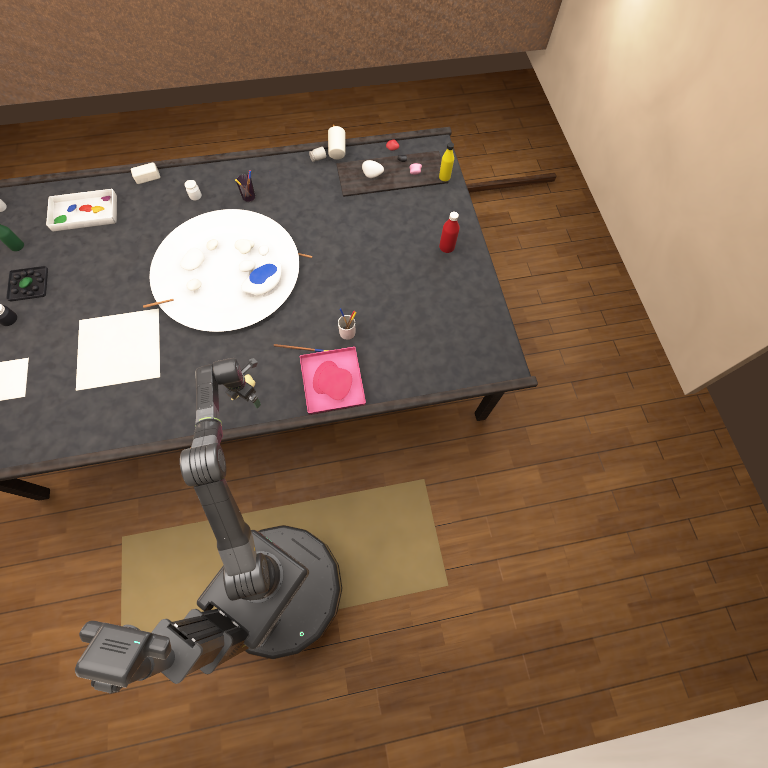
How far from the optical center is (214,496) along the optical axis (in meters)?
1.29

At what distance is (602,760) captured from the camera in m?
1.21

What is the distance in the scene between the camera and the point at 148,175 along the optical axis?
7.862 ft

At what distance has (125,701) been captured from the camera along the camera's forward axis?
220.2 centimetres

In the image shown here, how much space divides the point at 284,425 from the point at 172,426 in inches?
17.87

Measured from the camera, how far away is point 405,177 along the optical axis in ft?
8.10

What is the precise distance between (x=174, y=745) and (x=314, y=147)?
2945mm

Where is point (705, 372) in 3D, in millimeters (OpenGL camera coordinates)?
(1247, 45, -1862)

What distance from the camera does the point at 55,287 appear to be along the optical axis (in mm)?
2179

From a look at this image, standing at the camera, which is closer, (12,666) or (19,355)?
(19,355)

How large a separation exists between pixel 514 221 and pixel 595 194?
99.9 centimetres

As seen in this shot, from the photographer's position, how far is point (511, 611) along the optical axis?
2.39 m

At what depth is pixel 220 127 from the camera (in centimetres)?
360.9

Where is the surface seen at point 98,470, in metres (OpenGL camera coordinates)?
(-1.547, -0.469, -2.602)

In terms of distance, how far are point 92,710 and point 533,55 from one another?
403.4cm

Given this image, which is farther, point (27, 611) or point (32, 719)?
point (27, 611)

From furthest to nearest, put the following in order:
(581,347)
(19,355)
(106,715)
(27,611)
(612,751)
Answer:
(581,347) → (27,611) → (106,715) → (19,355) → (612,751)

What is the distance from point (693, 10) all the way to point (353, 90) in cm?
273.1

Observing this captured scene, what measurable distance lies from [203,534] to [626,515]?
7.366 feet

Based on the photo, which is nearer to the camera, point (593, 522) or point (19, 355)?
point (19, 355)

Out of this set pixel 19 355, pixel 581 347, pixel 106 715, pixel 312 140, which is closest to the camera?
pixel 19 355

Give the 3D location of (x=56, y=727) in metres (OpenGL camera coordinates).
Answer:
(-1.472, -1.543, -2.157)

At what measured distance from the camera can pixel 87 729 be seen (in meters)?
2.16
